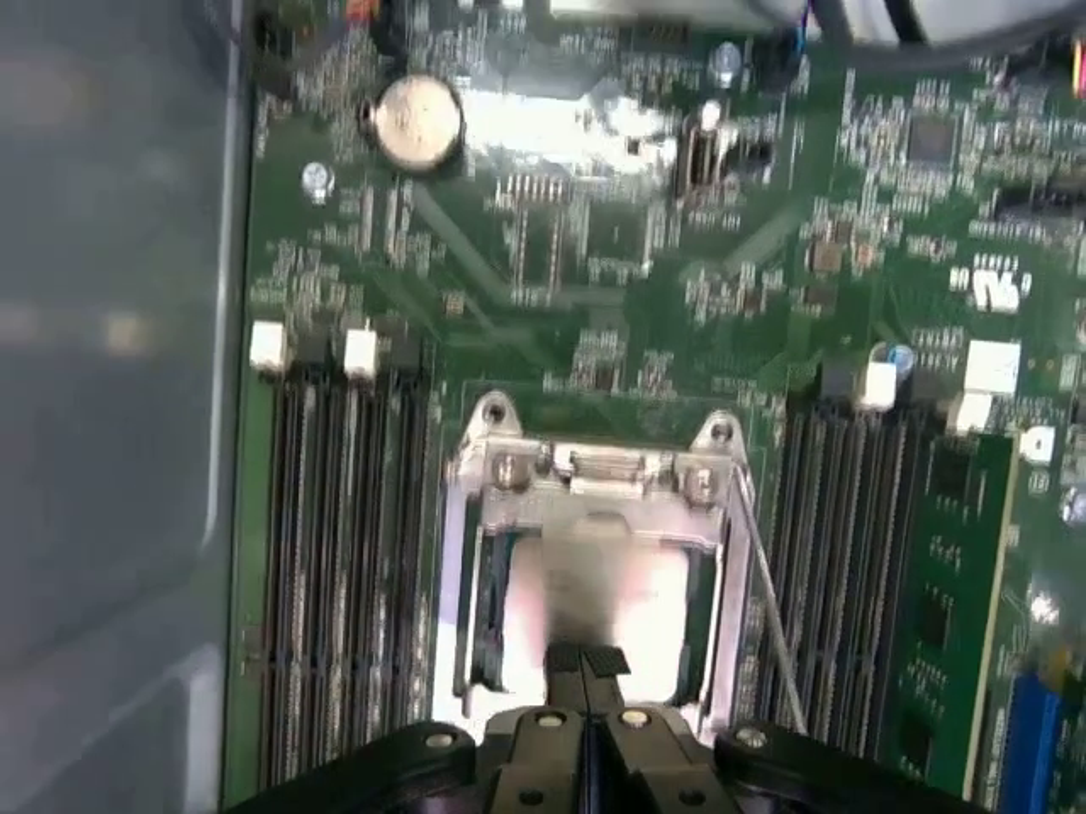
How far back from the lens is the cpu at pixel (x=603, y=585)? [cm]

About 16.3 cm.

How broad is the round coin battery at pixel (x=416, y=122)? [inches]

roughly 0.8 in

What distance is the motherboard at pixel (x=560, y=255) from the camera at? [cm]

I'd estimate 16.5 cm.

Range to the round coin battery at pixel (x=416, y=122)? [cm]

It's about 15.6 cm away.

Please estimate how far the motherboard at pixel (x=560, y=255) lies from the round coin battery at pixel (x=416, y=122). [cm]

Estimated: 4.5 cm.

